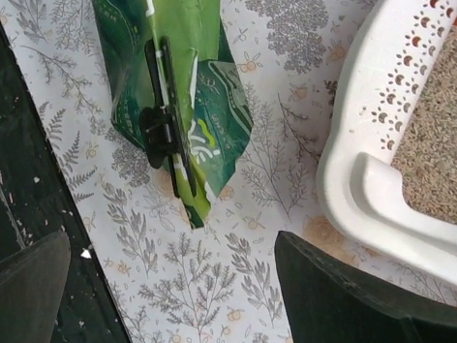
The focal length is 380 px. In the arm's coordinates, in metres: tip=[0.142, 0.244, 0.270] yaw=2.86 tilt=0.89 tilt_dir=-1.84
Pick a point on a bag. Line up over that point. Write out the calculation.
Bag: at (161, 60)
Going straight down, the gripper lands at: (178, 213)
Gap right in the picture ≈ -0.009 m
Gap up in the picture ≈ 0.094 m
Picture right, in the arm's axes = (cos(yaw), sin(yaw)) = (cos(2.86), sin(2.86)) = (-0.961, 0.278)
Picture up, in the arm's axes = (-sin(yaw), cos(yaw)) = (-0.278, -0.961)
Move = gap right × picture right + gap up × picture up = -0.009 × (-0.961, 0.278) + 0.094 × (-0.278, -0.961) = (-0.017, -0.093) m
Target = tip + move = (0.142, 0.244) + (-0.017, -0.093) = (0.125, 0.151) m
Distance to move = √((-0.017)² + (-0.093)²) = 0.095 m
Lined up before the move (within 0.02 m)? 0.095 ≥ 0.02, so no
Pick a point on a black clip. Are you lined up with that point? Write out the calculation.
Black clip: at (164, 128)
Going straight down, the gripper lands at: (178, 213)
Gap right in the picture ≈ -0.007 m
Gap up in the picture ≈ 0.056 m
Picture right, in the arm's axes = (cos(yaw), sin(yaw)) = (cos(2.86), sin(2.86)) = (-0.961, 0.278)
Picture up, in the arm's axes = (-sin(yaw), cos(yaw)) = (-0.278, -0.961)
Move = gap right × picture right + gap up × picture up = -0.007 × (-0.961, 0.278) + 0.056 × (-0.278, -0.961) = (-0.009, -0.056) m
Target = tip + move = (0.142, 0.244) + (-0.009, -0.056) = (0.133, 0.188) m
Distance to move = √((-0.009)² + (-0.056)²) = 0.057 m
Lined up (within 0.02 m)? 0.057 ≥ 0.02, so no
